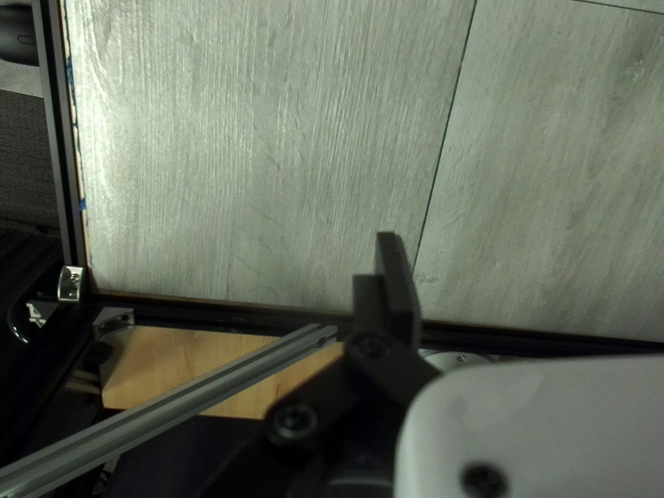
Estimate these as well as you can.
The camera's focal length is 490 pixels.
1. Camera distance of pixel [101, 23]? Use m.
0.380 m, roughly.
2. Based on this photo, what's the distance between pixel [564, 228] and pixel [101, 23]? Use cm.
Approximately 43.1 cm.
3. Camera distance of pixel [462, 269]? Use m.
Around 0.483 m.
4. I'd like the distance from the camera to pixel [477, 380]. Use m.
The depth is 0.081 m.
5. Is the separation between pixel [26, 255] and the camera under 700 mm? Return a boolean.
false
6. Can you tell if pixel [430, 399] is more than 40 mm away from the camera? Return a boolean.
true
